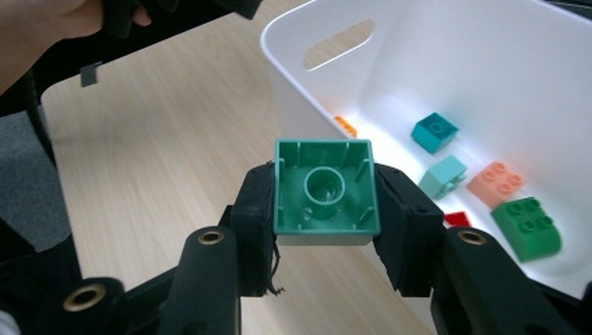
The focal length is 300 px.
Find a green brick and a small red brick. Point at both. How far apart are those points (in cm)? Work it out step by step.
Green brick: at (528, 228), depth ≈ 24.6 cm
Small red brick: at (458, 218), depth ≈ 25.6 cm
Offset in the image plane ≈ 5.2 cm
Depth offset = 25.6 - 24.6 = 1.0 cm
Straight-line distance = √(offset in the image plane² + depth offset²) = √(5.2² + 1.0²) = 5.3 cm
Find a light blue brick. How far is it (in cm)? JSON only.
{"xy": [443, 175], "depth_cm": 26.7}
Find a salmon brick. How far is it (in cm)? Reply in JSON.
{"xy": [494, 183], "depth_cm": 27.2}
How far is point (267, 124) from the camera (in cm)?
36.1
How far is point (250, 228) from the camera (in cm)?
7.3
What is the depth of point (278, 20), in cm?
21.8
